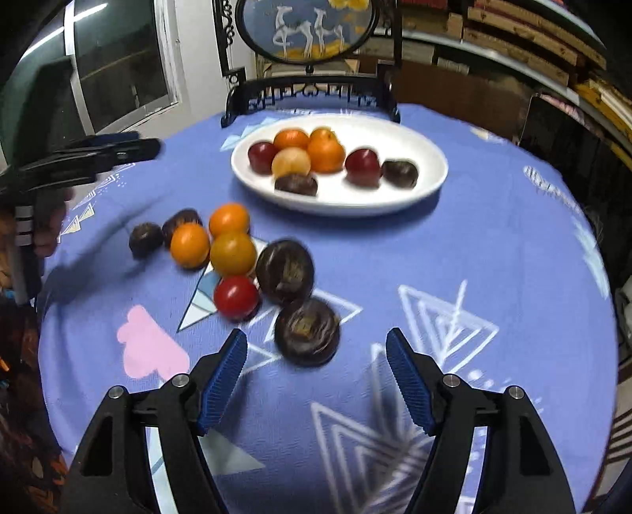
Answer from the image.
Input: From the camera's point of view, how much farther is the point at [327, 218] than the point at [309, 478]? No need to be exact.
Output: That's about 130 mm.
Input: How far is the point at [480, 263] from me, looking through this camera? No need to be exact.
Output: Depth: 183 mm.
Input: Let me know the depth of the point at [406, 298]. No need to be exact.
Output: About 168 mm from the camera.
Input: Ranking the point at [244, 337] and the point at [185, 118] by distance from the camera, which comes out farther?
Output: It's the point at [185, 118].
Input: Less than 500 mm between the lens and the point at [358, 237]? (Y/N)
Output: Y
